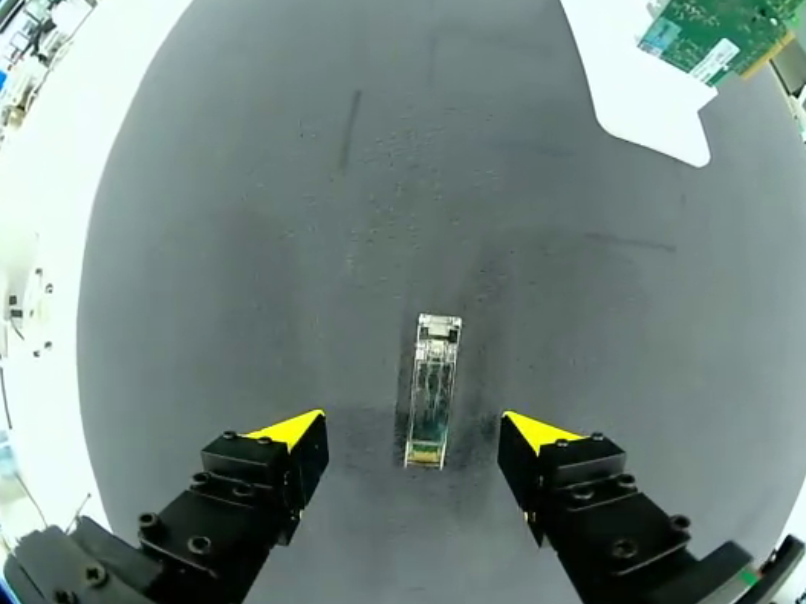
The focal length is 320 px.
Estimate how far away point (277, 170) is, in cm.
11.9
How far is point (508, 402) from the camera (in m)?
0.112
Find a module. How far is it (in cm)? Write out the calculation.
Pixel: (435, 392)
Endpoints: (410, 388), (454, 393)
Size in pixels = √((454 − 410)² + (393 − 388)²) = 44 px
Real size ≈ 1.6 cm
Distance from the camera = focal length × real size ÷ size in pixels = 320 × 1.6 ÷ 44 = 11.6 cm
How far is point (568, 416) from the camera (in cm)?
11.1
